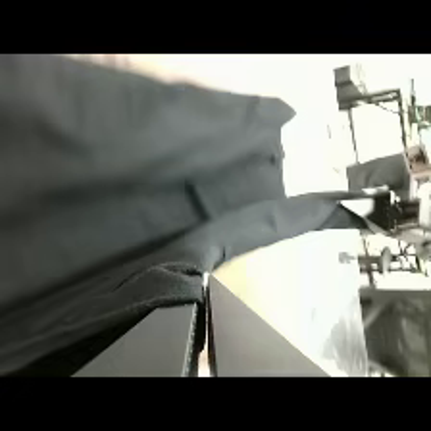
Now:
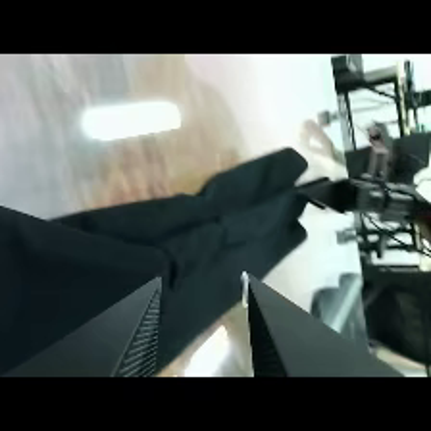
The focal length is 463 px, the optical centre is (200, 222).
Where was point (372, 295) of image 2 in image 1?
[372, 313]
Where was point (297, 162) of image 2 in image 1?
[287, 113]
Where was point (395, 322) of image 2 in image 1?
[396, 343]
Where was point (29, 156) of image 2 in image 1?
out of view
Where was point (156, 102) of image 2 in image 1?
out of view
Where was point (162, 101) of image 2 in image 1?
out of view
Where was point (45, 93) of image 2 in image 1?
out of view
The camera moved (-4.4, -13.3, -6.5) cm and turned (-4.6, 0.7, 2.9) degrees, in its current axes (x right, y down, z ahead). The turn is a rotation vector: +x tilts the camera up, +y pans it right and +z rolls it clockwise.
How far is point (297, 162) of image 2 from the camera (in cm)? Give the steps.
Same point in image 1: (287, 113)
Lens distortion: small
Corrected for the turn = (287, 113) rotated by (4.6, -0.7, -2.9) degrees = (276, 69)
Shift in y = 69 - 162 = -93 px
Pixels from centre = 69 - 222 = -153 px
Depth = (focal length * move down - pixels from centre * move ahead) / shift = (463 * (-13.3) - (-153) * (-6.5)) / (-93) = (-6157.9 - 994.5) / (-93) = -7152.4 / (-93) = 76.9 cm
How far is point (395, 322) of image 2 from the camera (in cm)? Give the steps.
Same point in image 1: (396, 343)
Lens distortion: small
Corrected for the turn = (396, 343) rotated by (4.6, -0.7, -2.9) degrees = (391, 294)
Shift in y = 294 - 322 = -28 px
Pixels from centre = 294 - 222 = 72 px
Depth = (focal length * move down - pixels from centre * move ahead) / shift = (463 * (-13.3) - 72 * (-6.5)) / (-28) = (-6157.9 - (-468)) / (-28) = -5689.9 / (-28) = 203.2 cm
